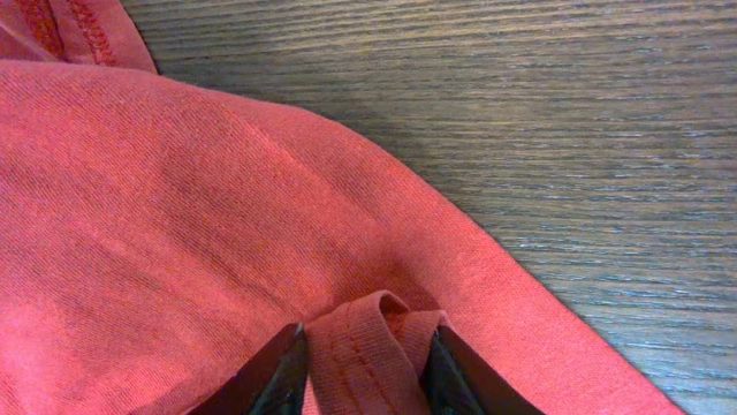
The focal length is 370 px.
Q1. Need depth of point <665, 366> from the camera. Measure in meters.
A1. Approximately 0.095 m.

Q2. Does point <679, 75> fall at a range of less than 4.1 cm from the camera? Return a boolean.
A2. False

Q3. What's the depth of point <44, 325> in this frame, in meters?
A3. Approximately 0.103 m.

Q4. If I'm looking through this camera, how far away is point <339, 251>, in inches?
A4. Approximately 3.9 in.

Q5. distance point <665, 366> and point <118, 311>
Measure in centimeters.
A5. Approximately 14.7 cm.

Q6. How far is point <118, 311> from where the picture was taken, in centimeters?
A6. Approximately 10.3 cm.

